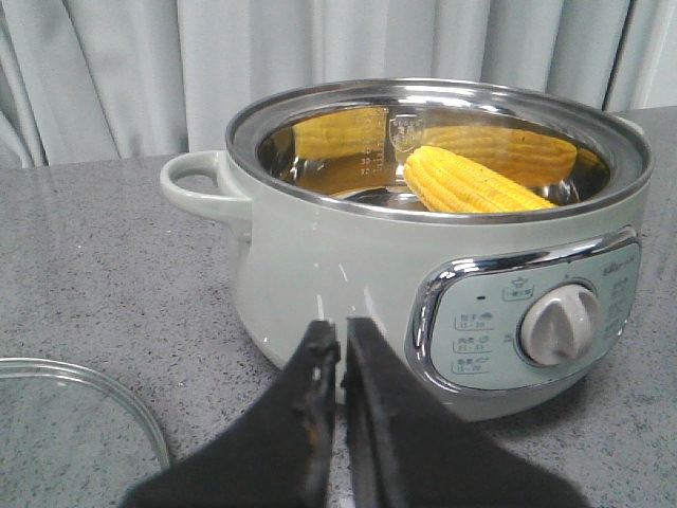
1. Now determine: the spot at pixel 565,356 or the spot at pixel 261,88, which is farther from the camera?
The spot at pixel 261,88 is the more distant one.
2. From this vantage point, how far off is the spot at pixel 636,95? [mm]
That's 822 millimeters.
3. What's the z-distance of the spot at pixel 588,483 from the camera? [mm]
268 millimeters or so.
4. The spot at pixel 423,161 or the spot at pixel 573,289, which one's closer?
Pretty sure it's the spot at pixel 573,289.
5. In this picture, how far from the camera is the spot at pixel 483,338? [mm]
Somewhere near 233 millimeters.
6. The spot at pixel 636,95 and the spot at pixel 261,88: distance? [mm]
My estimate is 588 millimeters.
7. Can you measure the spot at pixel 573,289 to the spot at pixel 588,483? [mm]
Around 111 millimeters.
